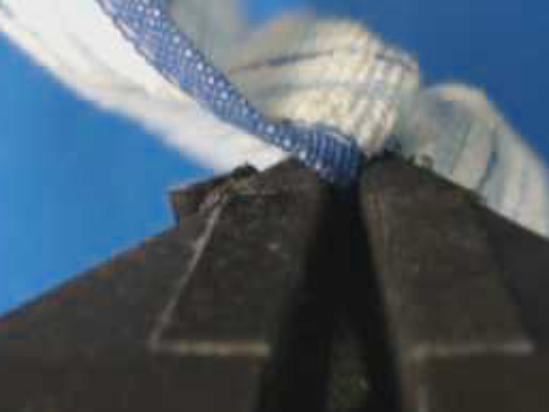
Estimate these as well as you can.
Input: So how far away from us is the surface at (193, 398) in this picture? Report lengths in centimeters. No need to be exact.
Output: 8 centimeters
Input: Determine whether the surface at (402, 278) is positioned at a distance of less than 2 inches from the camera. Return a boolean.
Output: false
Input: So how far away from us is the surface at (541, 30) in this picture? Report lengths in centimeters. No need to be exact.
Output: 45 centimeters
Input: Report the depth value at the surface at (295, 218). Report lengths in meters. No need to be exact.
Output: 0.12 meters
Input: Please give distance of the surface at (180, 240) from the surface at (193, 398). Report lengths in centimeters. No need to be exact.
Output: 3 centimeters
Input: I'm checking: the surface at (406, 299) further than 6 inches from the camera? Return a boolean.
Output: false
